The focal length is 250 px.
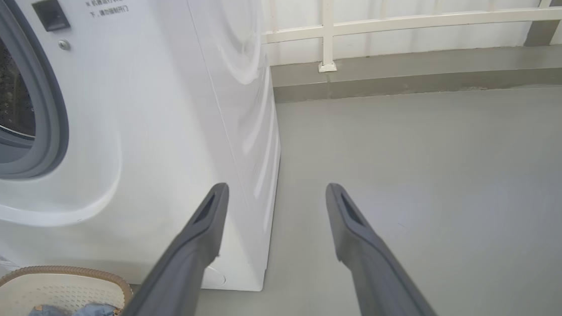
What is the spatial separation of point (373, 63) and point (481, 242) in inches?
29.76

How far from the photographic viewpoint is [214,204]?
89 millimetres

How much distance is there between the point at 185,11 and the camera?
0.182m

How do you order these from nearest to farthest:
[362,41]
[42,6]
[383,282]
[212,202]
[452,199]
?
1. [383,282]
2. [212,202]
3. [42,6]
4. [452,199]
5. [362,41]

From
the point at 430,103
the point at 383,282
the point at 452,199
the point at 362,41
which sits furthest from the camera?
the point at 362,41

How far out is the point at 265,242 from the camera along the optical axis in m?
0.475

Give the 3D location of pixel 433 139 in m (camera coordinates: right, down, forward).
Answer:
(0.430, -0.053, 0.707)

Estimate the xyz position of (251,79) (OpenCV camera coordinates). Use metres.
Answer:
(-0.046, -0.124, 0.382)

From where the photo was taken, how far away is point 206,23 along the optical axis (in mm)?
218

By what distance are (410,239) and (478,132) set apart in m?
0.438

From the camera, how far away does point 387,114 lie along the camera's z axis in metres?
0.829

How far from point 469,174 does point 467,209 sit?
0.115m

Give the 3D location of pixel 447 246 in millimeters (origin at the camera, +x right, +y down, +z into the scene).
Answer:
(310, 164, 470)

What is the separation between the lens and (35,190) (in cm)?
31.2

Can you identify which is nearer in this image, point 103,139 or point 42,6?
point 42,6

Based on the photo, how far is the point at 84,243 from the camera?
35.9 cm

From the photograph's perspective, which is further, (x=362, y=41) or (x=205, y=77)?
(x=362, y=41)

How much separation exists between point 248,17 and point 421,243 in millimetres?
506

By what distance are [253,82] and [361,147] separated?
43.4cm

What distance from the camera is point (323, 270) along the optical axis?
0.464 m

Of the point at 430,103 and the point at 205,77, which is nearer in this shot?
the point at 205,77

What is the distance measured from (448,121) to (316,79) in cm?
45.3

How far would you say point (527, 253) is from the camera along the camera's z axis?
0.438 metres
